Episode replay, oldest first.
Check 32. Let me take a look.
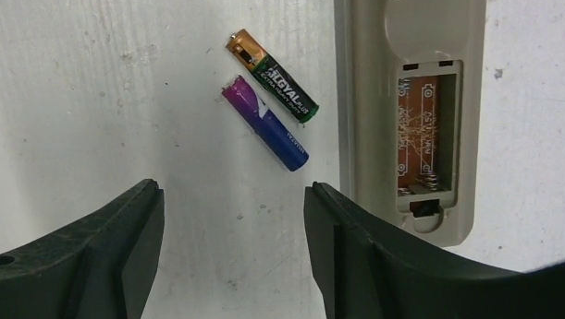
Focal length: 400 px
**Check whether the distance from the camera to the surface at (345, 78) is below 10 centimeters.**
no

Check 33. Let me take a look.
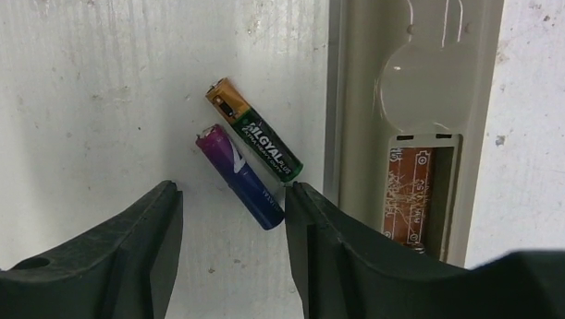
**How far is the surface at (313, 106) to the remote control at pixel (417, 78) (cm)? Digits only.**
3.6

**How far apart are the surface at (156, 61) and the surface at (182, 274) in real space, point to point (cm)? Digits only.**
8.5

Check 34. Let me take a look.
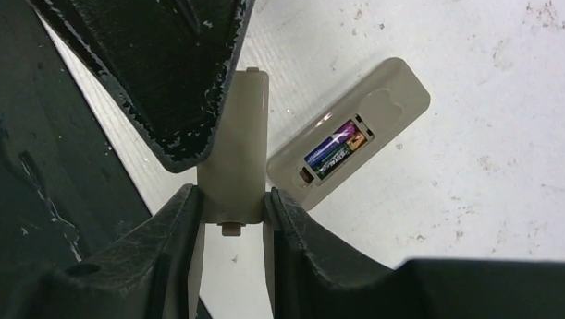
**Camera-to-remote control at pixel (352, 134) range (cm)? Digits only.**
29.8

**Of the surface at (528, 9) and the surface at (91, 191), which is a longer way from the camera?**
surface at (528, 9)

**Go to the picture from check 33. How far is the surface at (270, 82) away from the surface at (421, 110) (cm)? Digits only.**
5.0

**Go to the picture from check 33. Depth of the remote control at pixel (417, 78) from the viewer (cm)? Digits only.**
12.4

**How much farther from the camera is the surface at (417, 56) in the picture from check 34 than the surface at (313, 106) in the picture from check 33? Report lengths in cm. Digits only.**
17.6

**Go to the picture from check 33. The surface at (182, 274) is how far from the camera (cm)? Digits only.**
16.0

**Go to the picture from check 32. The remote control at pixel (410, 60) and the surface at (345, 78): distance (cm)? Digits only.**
2.9

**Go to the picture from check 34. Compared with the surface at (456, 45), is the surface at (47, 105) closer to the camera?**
yes

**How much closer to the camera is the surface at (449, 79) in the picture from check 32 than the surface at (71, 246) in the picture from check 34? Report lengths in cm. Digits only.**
13.4

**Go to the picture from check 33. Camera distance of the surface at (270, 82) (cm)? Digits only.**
14.0

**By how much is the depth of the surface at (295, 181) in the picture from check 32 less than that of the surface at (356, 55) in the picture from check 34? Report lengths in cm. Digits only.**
13.9

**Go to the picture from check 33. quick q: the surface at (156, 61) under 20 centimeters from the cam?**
yes

